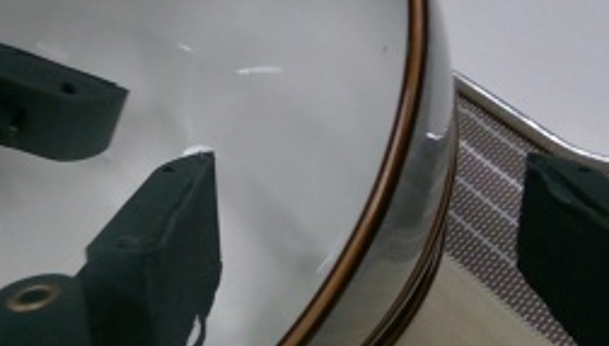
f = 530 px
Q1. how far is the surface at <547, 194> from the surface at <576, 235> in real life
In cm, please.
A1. roughly 0.9 cm

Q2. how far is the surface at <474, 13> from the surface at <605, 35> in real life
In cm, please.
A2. roughly 5.6 cm

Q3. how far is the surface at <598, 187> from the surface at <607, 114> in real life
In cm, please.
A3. roughly 13.8 cm

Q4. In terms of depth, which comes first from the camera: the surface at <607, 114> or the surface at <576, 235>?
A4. The surface at <576, 235>.

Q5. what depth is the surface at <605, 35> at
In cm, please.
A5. About 21.7 cm from the camera.

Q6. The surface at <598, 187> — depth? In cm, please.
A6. Estimated at 8.3 cm.

